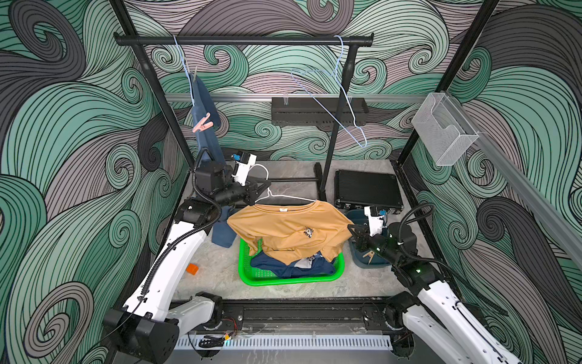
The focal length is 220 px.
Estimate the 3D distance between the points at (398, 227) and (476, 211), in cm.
46.4
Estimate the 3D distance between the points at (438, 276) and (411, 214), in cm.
16.4
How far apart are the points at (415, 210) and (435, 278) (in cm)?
17.1
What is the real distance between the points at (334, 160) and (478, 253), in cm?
72.9
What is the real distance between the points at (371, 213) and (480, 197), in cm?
43.5
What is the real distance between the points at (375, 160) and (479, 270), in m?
0.669
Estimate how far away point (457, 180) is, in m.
0.881
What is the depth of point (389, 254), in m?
0.625
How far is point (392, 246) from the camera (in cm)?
59.5
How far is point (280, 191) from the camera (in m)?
1.113
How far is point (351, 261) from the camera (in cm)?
88.0
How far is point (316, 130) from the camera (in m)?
1.136
